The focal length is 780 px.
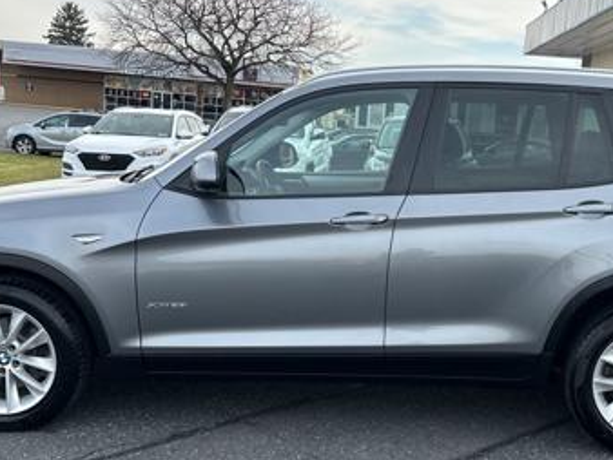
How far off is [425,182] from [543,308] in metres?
0.82

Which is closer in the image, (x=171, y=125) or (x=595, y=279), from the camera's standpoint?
(x=595, y=279)

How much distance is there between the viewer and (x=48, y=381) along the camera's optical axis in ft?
13.0

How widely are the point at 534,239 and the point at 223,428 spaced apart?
6.05ft

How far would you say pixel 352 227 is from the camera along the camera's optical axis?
366 centimetres

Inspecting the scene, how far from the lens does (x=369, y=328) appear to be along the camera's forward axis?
3.72 m

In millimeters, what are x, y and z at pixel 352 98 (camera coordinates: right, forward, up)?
(235, 3894, 653)

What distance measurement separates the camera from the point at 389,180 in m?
3.73

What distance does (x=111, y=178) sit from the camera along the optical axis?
14.3 ft

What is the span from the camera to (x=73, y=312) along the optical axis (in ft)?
12.9

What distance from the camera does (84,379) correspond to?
3960 mm

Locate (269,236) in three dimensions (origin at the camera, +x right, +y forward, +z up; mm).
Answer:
(-172, 3717, -32)

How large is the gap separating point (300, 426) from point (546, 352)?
1330mm

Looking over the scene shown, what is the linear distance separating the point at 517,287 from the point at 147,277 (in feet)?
5.79

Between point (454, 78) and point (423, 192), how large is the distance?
24.4 inches

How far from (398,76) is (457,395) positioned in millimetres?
1907

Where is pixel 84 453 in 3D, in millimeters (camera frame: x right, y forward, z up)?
(-1055, 3772, -1072)

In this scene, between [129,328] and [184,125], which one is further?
[184,125]

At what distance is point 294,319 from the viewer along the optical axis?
3747 millimetres

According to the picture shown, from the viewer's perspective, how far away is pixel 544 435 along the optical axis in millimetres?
3918

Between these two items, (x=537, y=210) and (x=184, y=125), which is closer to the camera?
(x=537, y=210)
